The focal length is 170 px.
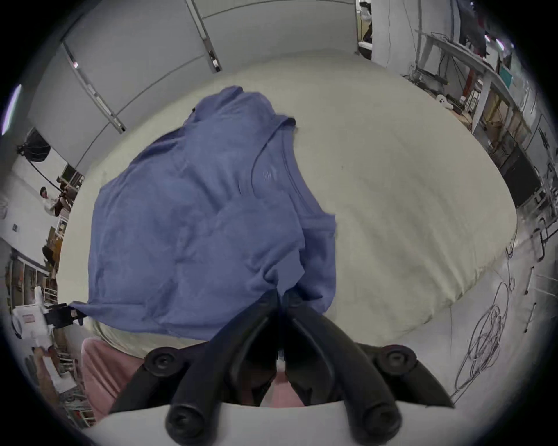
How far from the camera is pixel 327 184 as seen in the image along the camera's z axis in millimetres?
203

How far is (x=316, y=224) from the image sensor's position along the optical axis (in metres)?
0.181

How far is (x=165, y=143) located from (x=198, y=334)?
394 millimetres

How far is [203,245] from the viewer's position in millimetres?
202

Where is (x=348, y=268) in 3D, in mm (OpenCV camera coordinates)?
(74, 48, 162)

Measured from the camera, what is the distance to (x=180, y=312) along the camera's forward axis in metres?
0.169

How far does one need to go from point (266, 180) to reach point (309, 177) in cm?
5.8

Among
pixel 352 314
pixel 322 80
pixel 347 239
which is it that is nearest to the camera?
pixel 352 314

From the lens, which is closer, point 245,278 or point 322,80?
point 245,278

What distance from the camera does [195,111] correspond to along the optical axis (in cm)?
30.6

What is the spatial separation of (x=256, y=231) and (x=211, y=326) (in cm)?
12.8

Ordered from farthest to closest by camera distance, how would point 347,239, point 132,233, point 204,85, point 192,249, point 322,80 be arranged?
point 204,85 > point 322,80 > point 132,233 > point 192,249 > point 347,239

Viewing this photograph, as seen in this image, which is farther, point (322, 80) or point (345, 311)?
point (322, 80)

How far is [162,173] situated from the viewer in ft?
0.944

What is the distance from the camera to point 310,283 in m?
0.160

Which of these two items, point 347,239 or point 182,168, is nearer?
point 347,239

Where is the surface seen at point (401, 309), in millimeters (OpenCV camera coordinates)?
(134, 94, 132)

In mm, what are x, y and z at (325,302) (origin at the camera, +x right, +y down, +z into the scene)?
(48, 81, 152)

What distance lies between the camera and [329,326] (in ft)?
0.215

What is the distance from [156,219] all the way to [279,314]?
26.8cm

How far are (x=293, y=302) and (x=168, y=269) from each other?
202 mm

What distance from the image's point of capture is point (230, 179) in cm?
23.0

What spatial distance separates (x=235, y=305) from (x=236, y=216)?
0.107m
